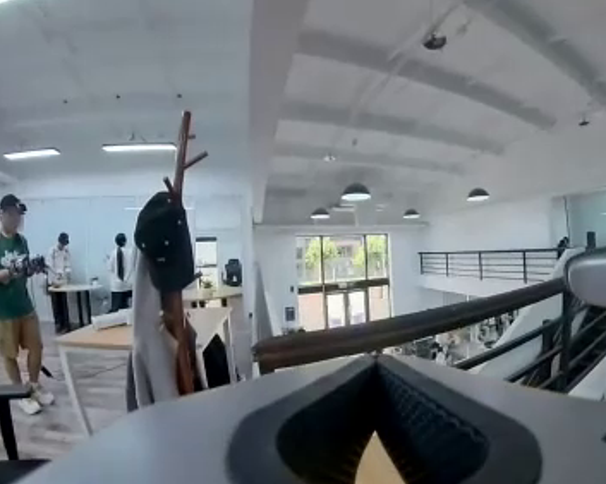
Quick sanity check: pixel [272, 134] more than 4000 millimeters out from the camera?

no

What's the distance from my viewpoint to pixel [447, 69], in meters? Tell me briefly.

Pixel [447, 69] has a depth from the camera of 2.839 meters.

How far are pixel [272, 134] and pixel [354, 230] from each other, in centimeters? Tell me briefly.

Measured point to point, pixel [272, 134] and pixel [354, 230] are 501.9 centimeters apart.

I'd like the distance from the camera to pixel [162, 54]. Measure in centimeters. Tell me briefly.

The depth of pixel [162, 54] is 269.4 centimeters.

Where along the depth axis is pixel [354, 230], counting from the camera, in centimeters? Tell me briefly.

The camera sees pixel [354, 230] at a depth of 671.6 centimeters.

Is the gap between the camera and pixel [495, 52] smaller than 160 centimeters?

no

